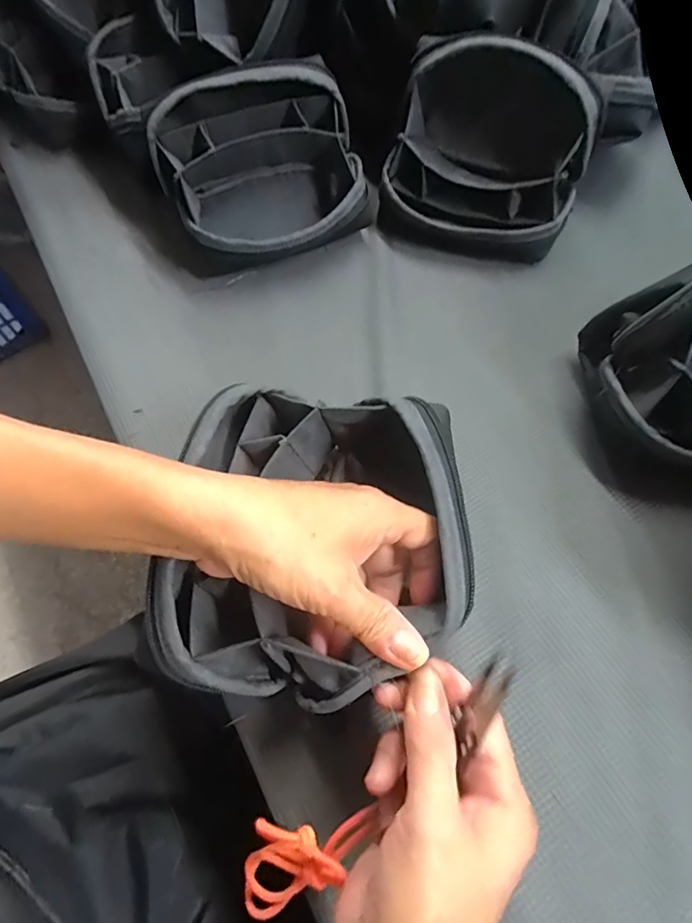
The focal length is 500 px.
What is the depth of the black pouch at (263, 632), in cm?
25.6
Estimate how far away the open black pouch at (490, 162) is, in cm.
41.5
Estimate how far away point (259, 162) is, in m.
0.358
